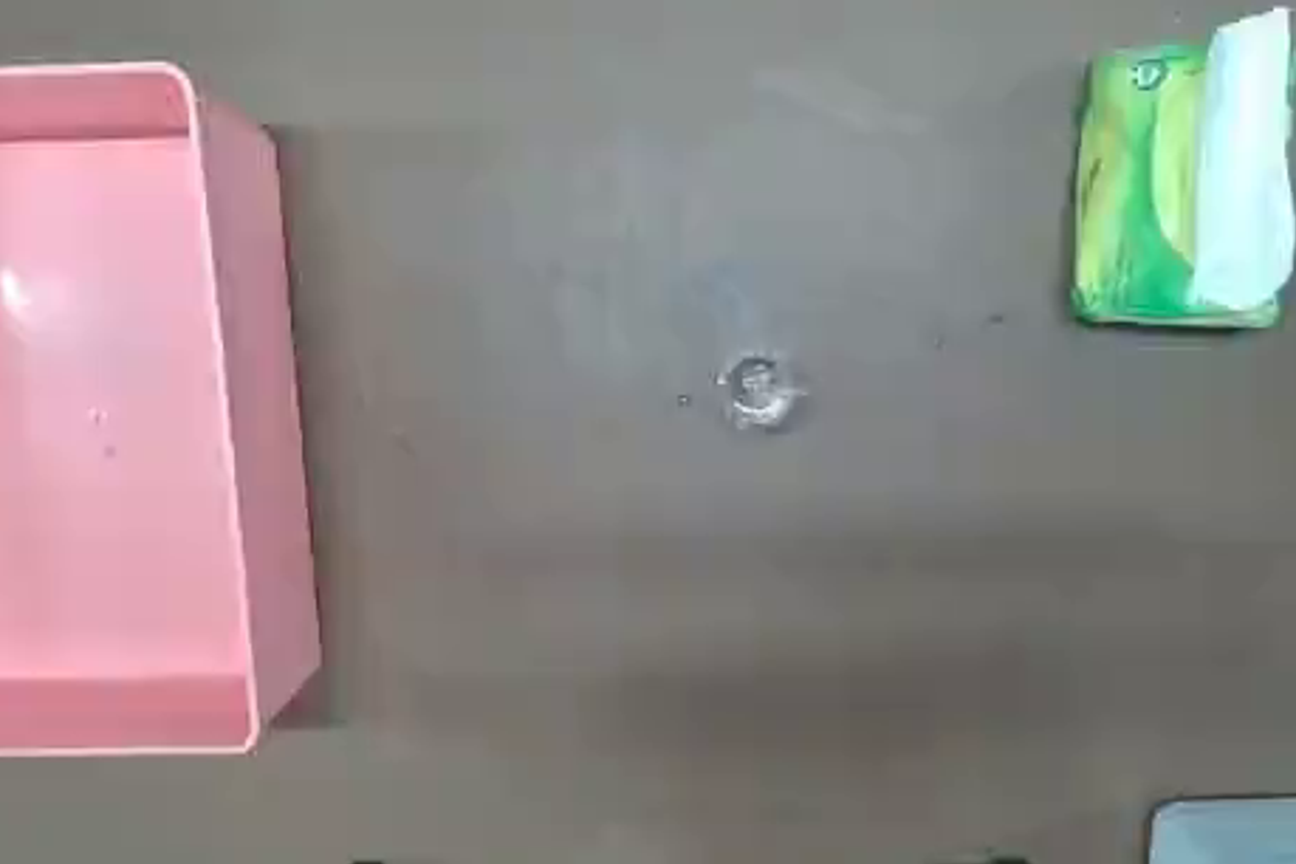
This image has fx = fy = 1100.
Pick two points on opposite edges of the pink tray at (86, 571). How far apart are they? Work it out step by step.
True size ≈ 32.2 cm
Edges: (84, 66), (84, 752)
Size in pixels = 752 − 66 = 686 px
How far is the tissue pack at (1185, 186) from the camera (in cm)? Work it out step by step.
True size ≈ 12.6 cm
Edges: (1179, 323), (1193, 46)
Size in pixels = √((1193 − 1179)² + (323 − 46)²) = 277 px
Depth = focal length × true size ÷ size in pixels = 1100 × 12.6 ÷ 277 = 50.0 cm
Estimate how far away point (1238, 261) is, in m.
0.511
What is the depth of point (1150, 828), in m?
0.641
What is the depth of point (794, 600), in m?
0.620
